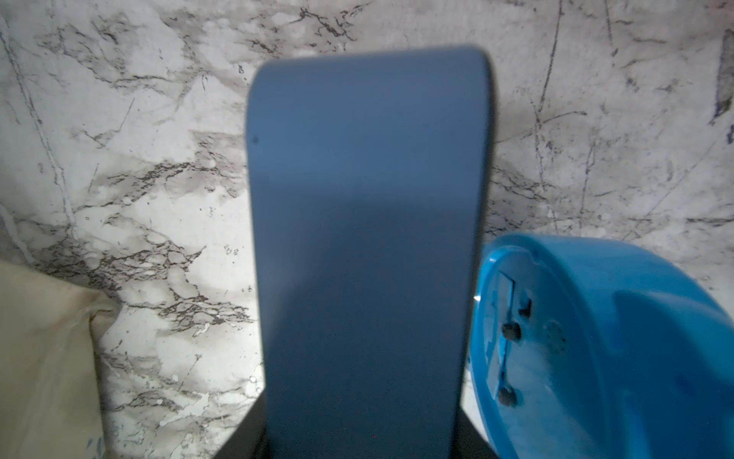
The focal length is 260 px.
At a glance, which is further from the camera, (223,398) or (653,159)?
(223,398)

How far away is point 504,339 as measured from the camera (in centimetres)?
12.6

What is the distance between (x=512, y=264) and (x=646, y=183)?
11.3 cm

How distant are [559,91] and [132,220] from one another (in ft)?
0.928

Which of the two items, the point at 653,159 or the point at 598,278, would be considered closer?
the point at 598,278

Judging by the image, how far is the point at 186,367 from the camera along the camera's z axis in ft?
0.602

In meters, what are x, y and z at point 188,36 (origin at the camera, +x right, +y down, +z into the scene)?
(-0.107, -0.111, 0.161)

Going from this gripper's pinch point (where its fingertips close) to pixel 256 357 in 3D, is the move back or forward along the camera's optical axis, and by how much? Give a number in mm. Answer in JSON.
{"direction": "forward", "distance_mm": 85}

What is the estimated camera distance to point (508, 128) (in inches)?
6.11

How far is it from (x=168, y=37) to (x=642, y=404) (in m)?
0.261

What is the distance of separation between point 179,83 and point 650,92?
0.932ft

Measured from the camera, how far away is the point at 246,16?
0.158 metres

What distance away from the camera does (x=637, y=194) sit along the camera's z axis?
6.08 inches

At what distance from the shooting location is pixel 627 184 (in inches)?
6.07

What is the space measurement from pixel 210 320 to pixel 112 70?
165 mm

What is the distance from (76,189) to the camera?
0.176 m

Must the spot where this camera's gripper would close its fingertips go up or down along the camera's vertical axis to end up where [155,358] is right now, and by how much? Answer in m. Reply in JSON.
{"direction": "down", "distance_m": 0.039}

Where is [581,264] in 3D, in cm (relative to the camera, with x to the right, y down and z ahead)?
(7.3, 1.2, 8.4)

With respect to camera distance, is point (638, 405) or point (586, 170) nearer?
point (638, 405)

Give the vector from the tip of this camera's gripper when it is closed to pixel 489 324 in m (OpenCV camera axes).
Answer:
(0.072, 0.001, 0.047)

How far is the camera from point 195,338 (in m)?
0.181

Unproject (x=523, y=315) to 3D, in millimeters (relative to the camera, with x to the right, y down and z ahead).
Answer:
(73, 37, 113)

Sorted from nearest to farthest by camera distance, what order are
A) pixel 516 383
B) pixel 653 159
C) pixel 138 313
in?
1. pixel 516 383
2. pixel 653 159
3. pixel 138 313

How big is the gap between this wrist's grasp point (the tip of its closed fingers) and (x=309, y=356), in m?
0.048

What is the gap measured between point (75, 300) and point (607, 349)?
0.282 metres

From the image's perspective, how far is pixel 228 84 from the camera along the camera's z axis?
0.533ft

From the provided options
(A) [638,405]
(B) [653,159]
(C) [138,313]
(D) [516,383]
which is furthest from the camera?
(C) [138,313]
